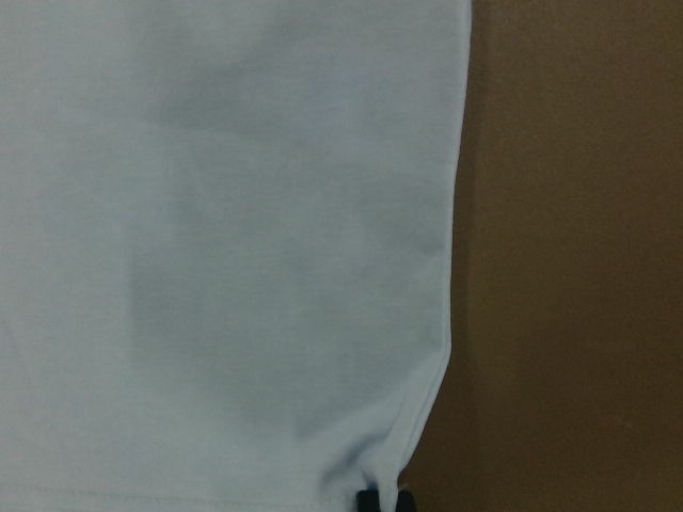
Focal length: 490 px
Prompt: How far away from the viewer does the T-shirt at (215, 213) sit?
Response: 16.3cm, roughly.

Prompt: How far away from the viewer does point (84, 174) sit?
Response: 16.8cm, roughly.

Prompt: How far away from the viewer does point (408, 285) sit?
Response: 15.6cm, roughly.

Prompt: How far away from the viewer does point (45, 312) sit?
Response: 17.0cm, roughly.

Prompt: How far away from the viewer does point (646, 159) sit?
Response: 14.8cm, roughly.

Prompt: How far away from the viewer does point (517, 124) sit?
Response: 15.2cm, roughly.

